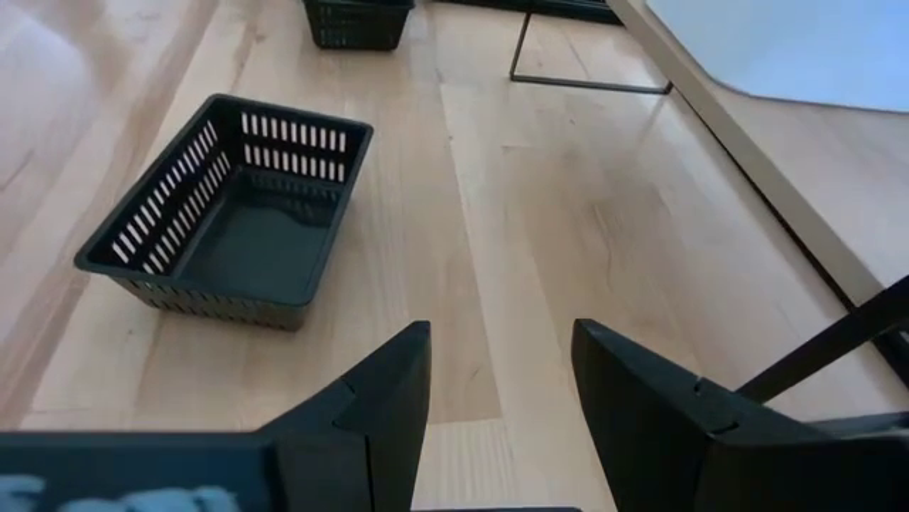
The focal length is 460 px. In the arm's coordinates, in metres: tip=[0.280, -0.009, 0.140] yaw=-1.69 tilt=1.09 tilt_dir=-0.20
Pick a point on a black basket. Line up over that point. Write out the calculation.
Black basket: at (213, 241)
Going straight down, the gripper lands at: (431, 505)
Gap right in the picture: about -0.148 m
Gap up in the picture: about 0.147 m
Picture right, in the arm's axes = (cos(yaw), sin(yaw)) = (cos(-1.69), sin(-1.69)) = (-0.119, -0.993)
Picture up, in the arm's axes = (-sin(yaw), cos(yaw)) = (0.993, -0.119)
Move = gap right * picture right + gap up * picture up = -0.148 * (-0.119, -0.993) + 0.147 * (0.993, -0.119) = (0.164, 0.129) m
Goal = tip + move = (0.280, -0.009) + (0.164, 0.129) = (0.444, 0.120) m
Distance to move = sqrt(0.164^2 + 0.129^2) = 0.209 m
Lined up before the move (within 0.02 m)? 0.209 >= 0.02, so no
